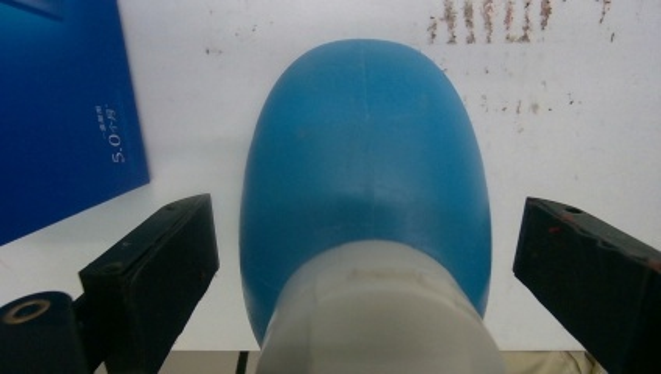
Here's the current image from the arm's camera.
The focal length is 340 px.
Q1. Estimate depth: the spot at (247, 28).
A1. 20.5 cm

Q2. Calculate the distance from the spot at (247, 28) to the spot at (639, 164).
A2. 27.0 cm

Q3. What's the spatial distance between the spot at (16, 145) and the spot at (178, 161)?
A3. 9.4 cm

Q4. Guess how far the spot at (261, 14) is from the lens.
A4. 20.3 cm

Q5. How far from the spot at (513, 184) is the spot at (261, 14)?
A5. 19.6 cm

